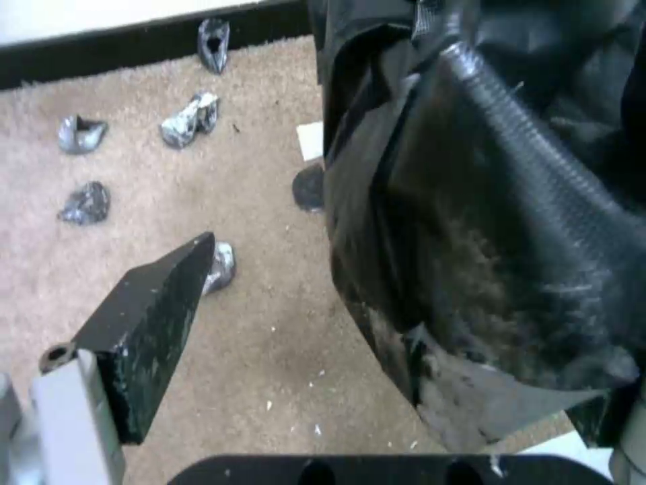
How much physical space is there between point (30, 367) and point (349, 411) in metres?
0.352

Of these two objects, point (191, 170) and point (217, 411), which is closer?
point (217, 411)

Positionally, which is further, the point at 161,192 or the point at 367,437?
the point at 161,192

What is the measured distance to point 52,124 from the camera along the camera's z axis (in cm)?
48.7

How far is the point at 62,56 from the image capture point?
0.494 metres

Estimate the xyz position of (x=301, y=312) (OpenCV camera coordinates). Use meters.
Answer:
(-0.024, 0.060, 0.385)

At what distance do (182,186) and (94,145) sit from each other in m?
0.148

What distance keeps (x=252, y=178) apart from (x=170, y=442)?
257mm

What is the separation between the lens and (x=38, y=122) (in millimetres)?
489

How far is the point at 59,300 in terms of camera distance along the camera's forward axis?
1.268ft

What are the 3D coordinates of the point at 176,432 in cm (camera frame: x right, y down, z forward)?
(-15.0, 14.6, 33.6)

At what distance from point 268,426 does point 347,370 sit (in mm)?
94

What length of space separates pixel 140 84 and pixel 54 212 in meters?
0.192

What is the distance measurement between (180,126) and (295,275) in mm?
247

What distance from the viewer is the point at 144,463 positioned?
0.325 m

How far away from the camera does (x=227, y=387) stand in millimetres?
353

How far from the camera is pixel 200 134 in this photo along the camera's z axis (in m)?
0.479

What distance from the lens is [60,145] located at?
46.8 cm

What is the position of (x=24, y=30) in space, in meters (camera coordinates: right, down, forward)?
(-0.426, -0.229, 0.465)

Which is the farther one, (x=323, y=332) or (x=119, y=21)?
(x=119, y=21)

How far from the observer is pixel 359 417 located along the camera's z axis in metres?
0.343
